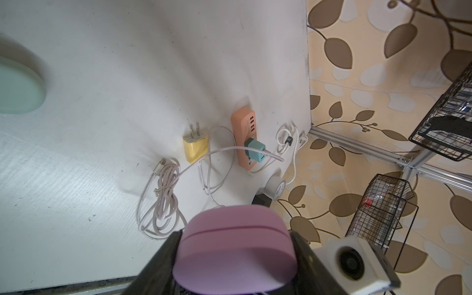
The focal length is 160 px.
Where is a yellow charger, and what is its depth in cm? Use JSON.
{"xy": [195, 148], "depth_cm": 28.6}
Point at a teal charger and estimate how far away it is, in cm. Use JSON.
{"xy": [254, 156], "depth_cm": 38.1}
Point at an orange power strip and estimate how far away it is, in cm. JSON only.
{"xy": [244, 138], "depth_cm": 37.7}
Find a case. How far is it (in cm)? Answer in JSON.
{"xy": [234, 245], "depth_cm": 7.0}
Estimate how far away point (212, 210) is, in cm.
8.5
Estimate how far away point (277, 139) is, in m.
0.573
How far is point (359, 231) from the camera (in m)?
0.601
